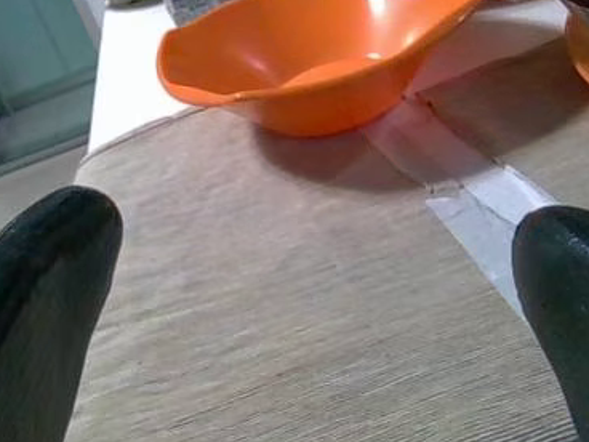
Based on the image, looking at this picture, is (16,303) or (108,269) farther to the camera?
(108,269)

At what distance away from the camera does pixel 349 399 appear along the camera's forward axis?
8.84 inches

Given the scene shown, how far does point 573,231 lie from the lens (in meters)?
0.088

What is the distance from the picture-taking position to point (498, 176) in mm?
301

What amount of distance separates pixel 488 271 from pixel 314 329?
0.071 metres

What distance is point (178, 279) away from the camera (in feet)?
0.992

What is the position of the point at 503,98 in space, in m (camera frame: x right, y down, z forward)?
(0.113, -0.067, 0.355)

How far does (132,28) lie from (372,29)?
0.338m

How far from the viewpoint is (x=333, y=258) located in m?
0.286

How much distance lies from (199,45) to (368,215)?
18.7cm

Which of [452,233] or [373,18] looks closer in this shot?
[452,233]

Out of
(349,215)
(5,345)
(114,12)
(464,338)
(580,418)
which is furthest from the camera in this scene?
(114,12)

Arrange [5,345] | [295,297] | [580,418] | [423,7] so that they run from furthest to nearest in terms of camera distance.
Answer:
[423,7], [295,297], [580,418], [5,345]

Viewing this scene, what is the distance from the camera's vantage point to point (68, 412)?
0.086m

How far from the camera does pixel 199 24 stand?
0.427 metres

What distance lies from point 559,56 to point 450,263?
0.181 m

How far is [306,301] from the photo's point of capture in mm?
268

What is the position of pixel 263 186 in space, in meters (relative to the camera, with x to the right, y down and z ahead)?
(-0.017, -0.019, 0.349)

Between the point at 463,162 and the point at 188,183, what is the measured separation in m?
0.155

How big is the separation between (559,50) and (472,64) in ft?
0.160

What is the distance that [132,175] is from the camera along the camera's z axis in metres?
0.402

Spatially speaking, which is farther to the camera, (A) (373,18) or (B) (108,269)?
(A) (373,18)

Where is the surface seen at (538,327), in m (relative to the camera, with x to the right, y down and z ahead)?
(0.037, 0.016, 0.101)
